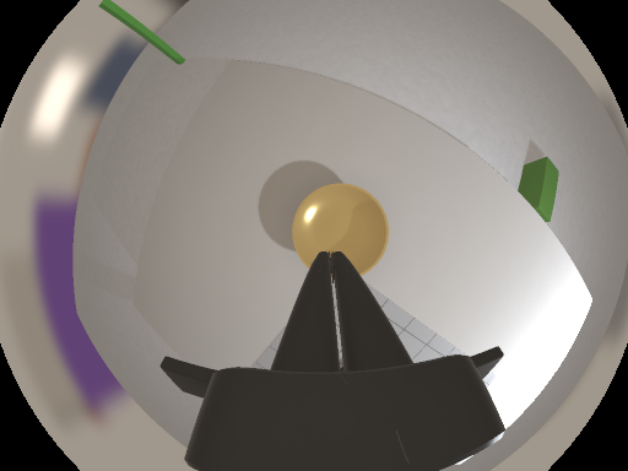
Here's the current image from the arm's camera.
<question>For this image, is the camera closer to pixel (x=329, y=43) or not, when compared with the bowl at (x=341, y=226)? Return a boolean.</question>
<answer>False</answer>
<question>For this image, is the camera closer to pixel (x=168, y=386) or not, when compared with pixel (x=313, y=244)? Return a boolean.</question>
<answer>False</answer>
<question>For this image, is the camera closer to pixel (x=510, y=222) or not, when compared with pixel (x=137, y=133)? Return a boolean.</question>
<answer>True</answer>
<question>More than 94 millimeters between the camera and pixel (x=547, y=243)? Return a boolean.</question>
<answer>True</answer>
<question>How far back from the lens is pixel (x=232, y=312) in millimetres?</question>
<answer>300</answer>
